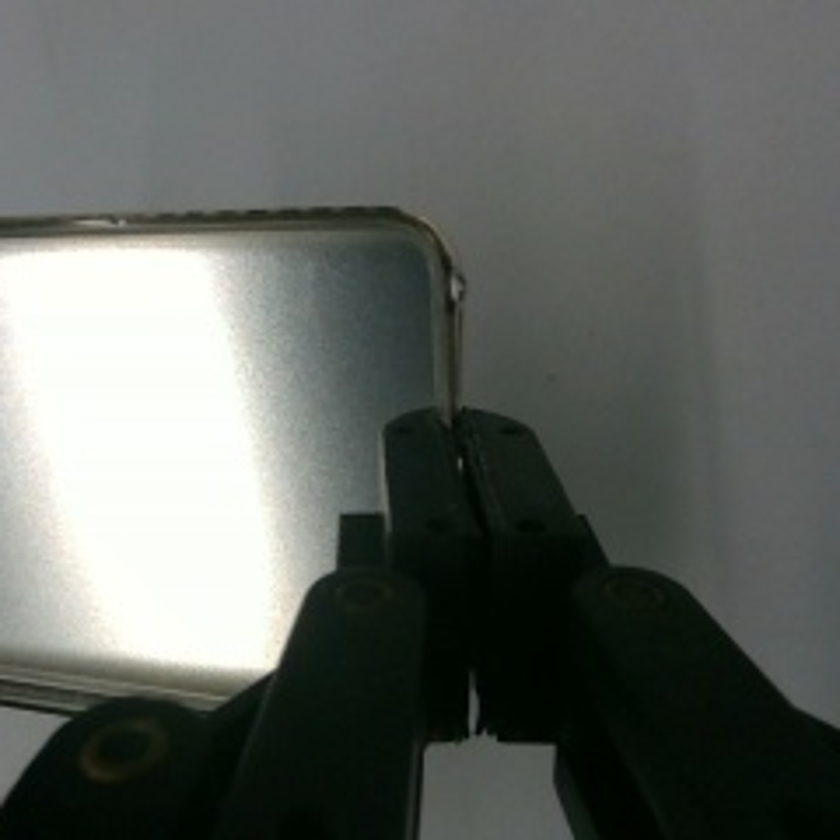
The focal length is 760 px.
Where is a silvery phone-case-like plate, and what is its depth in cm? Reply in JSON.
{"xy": [138, 376], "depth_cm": 10.3}
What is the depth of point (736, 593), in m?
0.15
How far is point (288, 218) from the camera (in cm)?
9.4
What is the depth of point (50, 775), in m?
0.05
